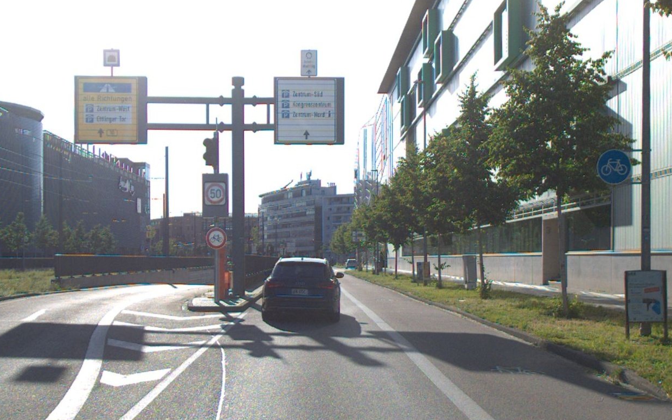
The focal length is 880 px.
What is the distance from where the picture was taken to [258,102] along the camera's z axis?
3232 centimetres

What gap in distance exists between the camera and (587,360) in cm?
1331

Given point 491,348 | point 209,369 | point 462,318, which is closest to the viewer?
point 209,369

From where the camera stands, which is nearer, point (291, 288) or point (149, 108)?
point (291, 288)

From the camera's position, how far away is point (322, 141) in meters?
31.8

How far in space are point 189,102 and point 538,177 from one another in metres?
15.4

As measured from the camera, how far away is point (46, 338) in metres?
15.0

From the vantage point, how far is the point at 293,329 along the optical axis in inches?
705

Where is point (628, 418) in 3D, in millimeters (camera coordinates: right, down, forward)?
(2927, 1984, 8665)

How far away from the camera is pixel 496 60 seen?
48.8 metres

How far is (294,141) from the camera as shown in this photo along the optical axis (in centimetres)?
3179

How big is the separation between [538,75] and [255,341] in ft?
29.8

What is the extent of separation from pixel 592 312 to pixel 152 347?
11.7m

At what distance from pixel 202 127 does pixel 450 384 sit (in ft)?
75.3

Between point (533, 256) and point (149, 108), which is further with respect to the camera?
point (533, 256)

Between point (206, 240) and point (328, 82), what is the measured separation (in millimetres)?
9216

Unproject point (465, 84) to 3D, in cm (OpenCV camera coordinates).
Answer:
(449, -413, 3051)

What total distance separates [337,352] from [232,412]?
5315mm

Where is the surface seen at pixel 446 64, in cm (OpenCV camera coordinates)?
(853, -1065, 6796)

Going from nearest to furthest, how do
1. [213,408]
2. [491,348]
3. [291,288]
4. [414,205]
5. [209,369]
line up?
[213,408], [209,369], [491,348], [291,288], [414,205]

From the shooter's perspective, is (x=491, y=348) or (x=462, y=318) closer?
(x=491, y=348)

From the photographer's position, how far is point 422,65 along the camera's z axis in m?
79.3

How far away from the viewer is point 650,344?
13653mm
